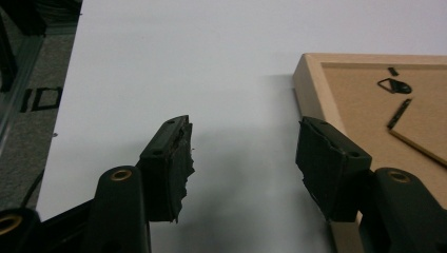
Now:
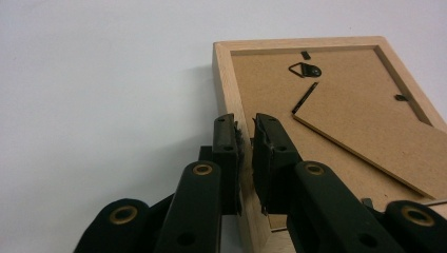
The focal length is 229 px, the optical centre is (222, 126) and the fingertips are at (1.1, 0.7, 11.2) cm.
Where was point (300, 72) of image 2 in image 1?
[390, 87]
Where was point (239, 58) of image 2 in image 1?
[328, 70]
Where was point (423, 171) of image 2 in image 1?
out of view
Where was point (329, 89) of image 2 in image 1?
[424, 106]
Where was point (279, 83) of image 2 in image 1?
[371, 98]
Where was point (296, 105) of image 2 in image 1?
[391, 120]
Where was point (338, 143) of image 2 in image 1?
[443, 162]
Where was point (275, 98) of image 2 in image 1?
[368, 112]
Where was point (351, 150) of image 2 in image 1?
out of view
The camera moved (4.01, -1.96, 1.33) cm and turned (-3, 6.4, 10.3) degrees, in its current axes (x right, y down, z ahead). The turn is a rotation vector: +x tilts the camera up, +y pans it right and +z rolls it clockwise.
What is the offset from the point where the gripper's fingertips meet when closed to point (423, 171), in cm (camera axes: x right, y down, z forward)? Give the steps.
Same point in image 1: out of view, so can't triangulate
Estimated depth: about 10.8 cm
Right of the camera = (x - centre x) * depth / focal length = (423 - 222) * 10.8 / 229 = 9.5 cm
Down from the camera = (y - centre y) * depth / focal length = (171 - 126) * 10.8 / 229 = 2.1 cm
Offset = (right, down, depth) - fingertips = (9.5, 2.1, 10.8) - (1.1, 0.7, 11.2) = (8.4, 1.4, -0.4) cm
Between the fingers? no
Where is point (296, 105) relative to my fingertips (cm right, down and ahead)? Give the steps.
Same point in image 1: (391, 120)
Lens distortion: small
Without the rotation = (391, 120) rotated by (3, -6.4, -10.3) degrees = (351, 83)
Shift in x = 351 - 296 = 55 px
Pixels from centre = 351 - 222 = 129 px
Depth = (focal length * move right - pixels from centre * move ahead) / shift = (229 * 4.01 - 129 * 1.33) / 55 = (918.29 - 171.57) / 55 = 746.72 / 55 = 13.6 cm
Right of the camera = (x - centre x) * depth / focal length = (296 - 222) * 13.6 / 229 = 4.4 cm
Down from the camera = (y - centre y) * depth / focal length = (105 - 126) * 13.6 / 229 = -1.2 cm
Offset = (right, down, depth) - fingertips = (4.4, -1.2, 13.6) - (1.1, 0.7, 11.2) = (3.3, -1.9, 2.4) cm
Between the fingers? no
